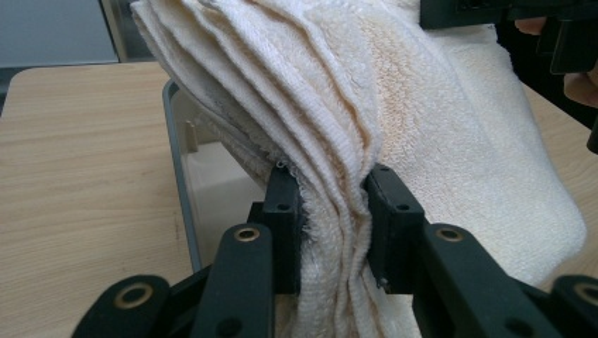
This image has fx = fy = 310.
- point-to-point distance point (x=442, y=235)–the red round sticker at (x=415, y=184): Not in frame
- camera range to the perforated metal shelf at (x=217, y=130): Perforated metal shelf not visible
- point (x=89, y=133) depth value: 32.8 cm
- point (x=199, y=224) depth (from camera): 27.5 cm
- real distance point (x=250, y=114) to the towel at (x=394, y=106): 5.8 cm
